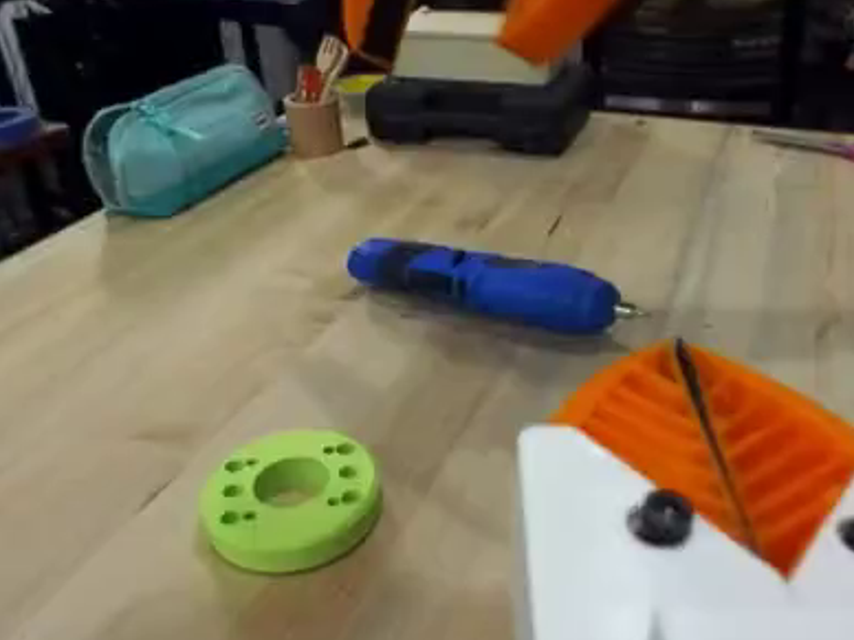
| the blue screwdriver len | 22 cm |
| width of the blue screwdriver | 4 cm |
| the teal pouch measured width | 11 cm |
